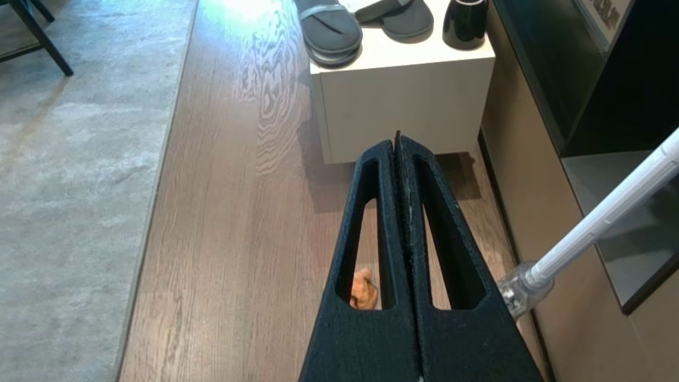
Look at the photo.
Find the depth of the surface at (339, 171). Around 134.8 cm.
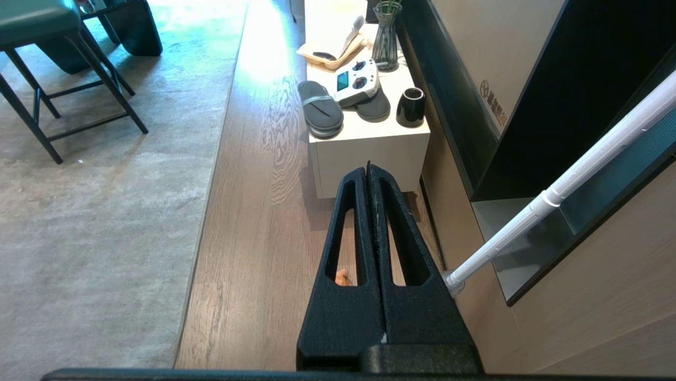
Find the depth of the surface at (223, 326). Around 111.5 cm.
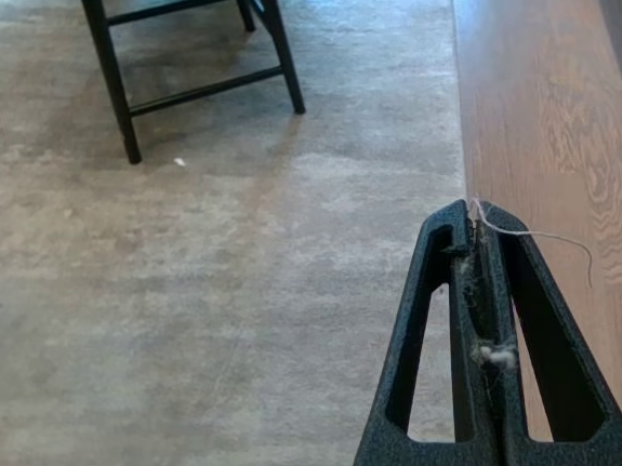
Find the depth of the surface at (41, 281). Around 148.6 cm.
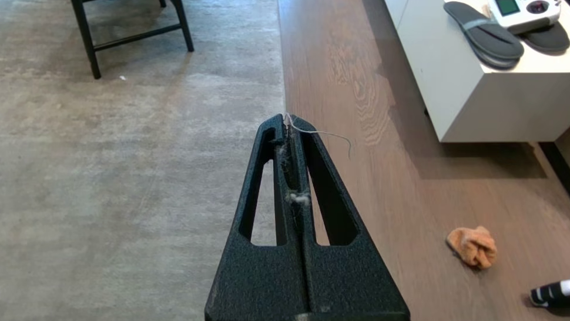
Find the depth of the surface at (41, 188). Around 115.7 cm.
